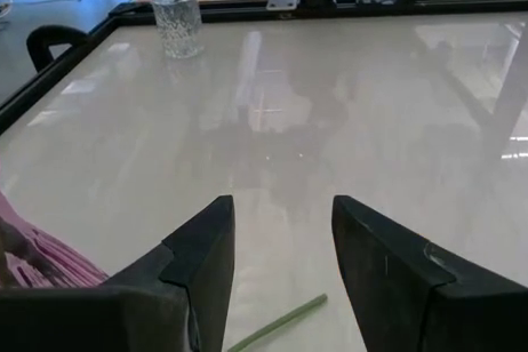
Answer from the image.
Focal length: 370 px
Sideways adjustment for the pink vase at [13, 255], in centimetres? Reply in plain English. The side-to-side move that centers the gripper on the pink vase at [13, 255] is 11 cm left.
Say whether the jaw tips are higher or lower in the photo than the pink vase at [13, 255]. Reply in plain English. The jaw tips are higher in the photo.
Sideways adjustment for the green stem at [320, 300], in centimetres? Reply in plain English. The side-to-side move that centers the gripper on the green stem at [320, 300] is 4 cm right.
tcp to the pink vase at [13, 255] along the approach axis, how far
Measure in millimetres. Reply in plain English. Moving straight along its axis, the tool tip reaches the level of the pink vase at [13, 255] after 35 mm.
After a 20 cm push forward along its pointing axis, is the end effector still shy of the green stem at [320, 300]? No
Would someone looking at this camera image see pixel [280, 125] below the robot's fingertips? No.
